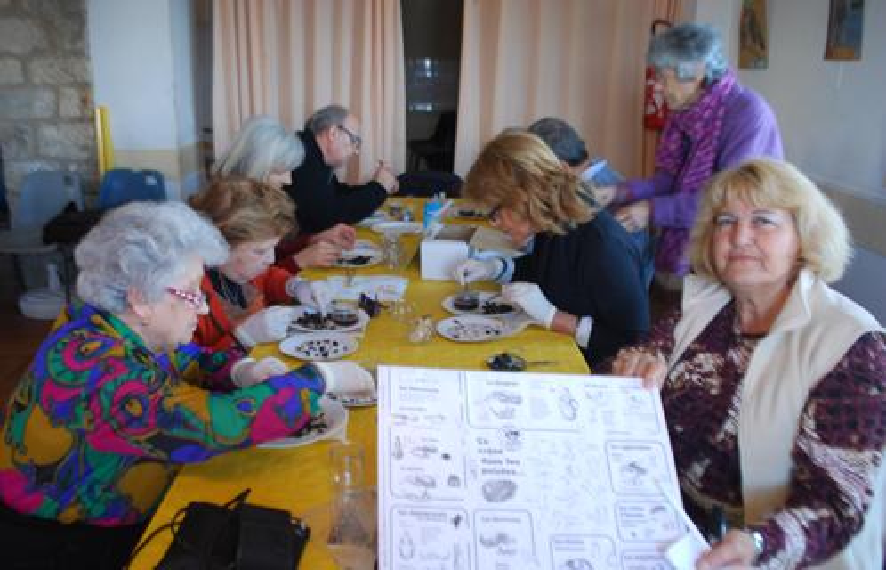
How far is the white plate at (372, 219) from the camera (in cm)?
358.2
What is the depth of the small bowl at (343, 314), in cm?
213.6
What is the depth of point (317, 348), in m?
1.879
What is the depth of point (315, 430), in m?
1.424
